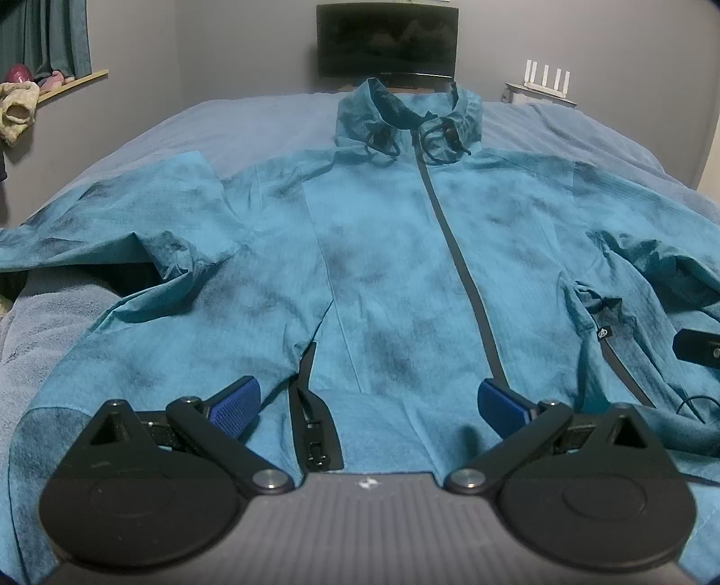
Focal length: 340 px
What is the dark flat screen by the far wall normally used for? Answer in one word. Viewing
How far do you reckon the bed at (x=252, y=131) is from the collar at (x=405, y=112)? A rough figure will do. Write numbers in words. thirty-seven centimetres
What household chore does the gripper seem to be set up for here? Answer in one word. Folding
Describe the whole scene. A blue zip-up jacket with a high collar is spread out on a bed with a greyish-blue cover, its sleeves out to the sides. A black two-fingered gripper with blue pads is at the bottom of the view. Behind the bed are grey walls, a dark screen, a white device with upright prongs, and a curtain at the left.
